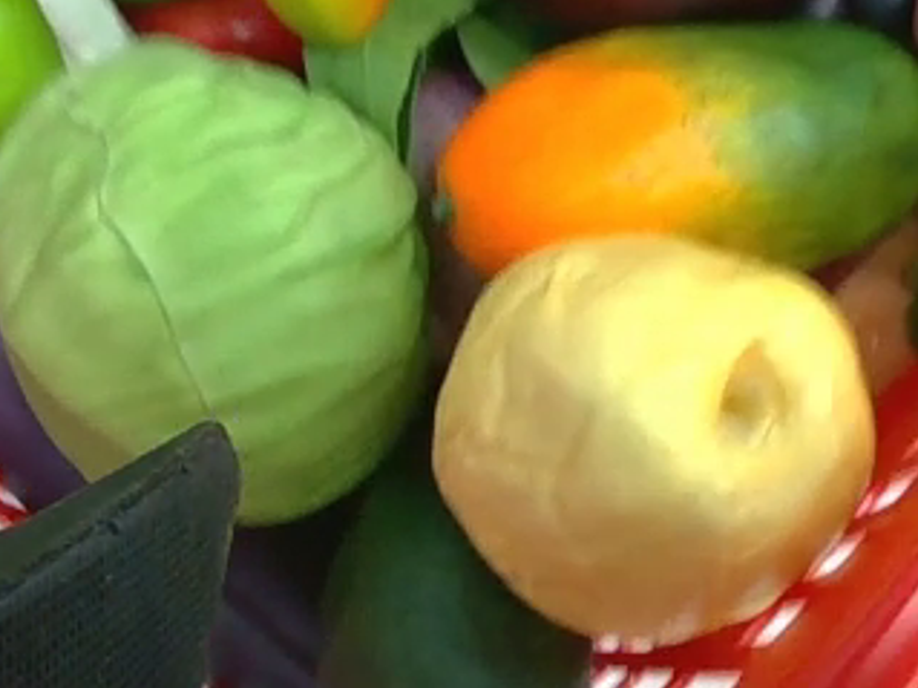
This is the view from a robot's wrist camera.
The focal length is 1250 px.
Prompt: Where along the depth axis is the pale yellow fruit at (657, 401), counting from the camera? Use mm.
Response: 186 mm

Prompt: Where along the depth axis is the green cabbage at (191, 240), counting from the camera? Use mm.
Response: 217 mm

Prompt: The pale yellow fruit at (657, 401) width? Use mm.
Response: 71 mm

